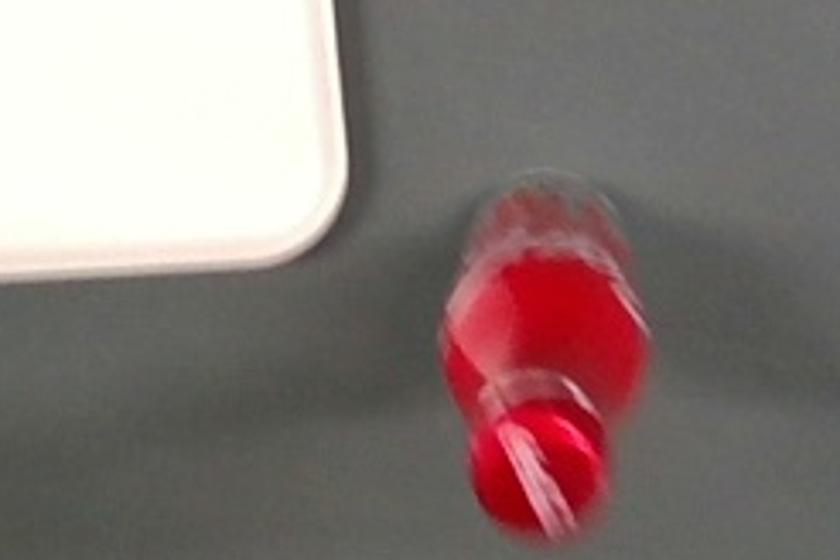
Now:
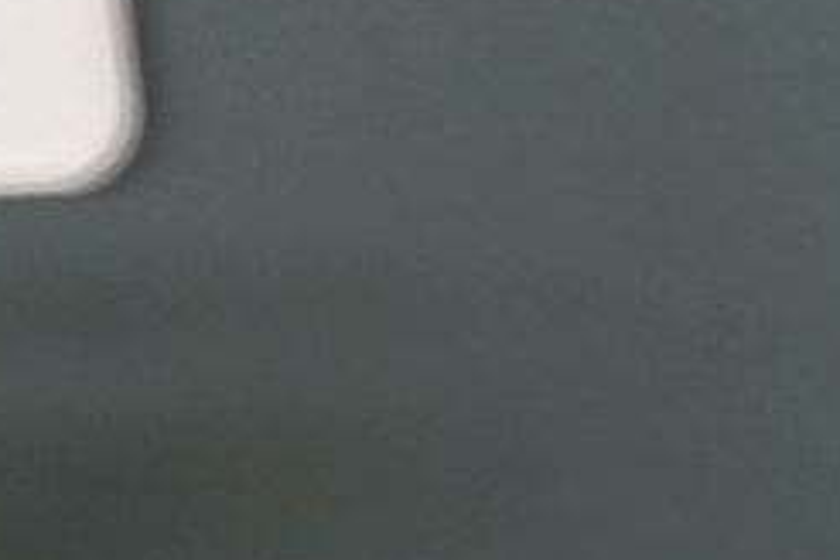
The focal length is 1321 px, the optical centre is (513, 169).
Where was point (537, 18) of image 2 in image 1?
[831, 67]
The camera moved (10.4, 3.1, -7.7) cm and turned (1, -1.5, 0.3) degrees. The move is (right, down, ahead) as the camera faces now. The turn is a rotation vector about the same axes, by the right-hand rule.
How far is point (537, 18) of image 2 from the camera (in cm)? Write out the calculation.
Match in image 1: (831, 67)
Lens distortion: small
Without the rotation = (831, 67) rotated by (-1, 1.5, -0.3) degrees = (867, 88)
Shift in x = 867 - 537 = 330 px
Pixels from centre = 867 - 513 = 354 px
Depth = (focal length × move right - pixels from centre × move ahead) / shift = (1321 × 10.4 - 354 × (-7.7)) / 330 = (13738.4 - (-2725.8)) / 330 = 16464.2 / 330 = 49.9 cm
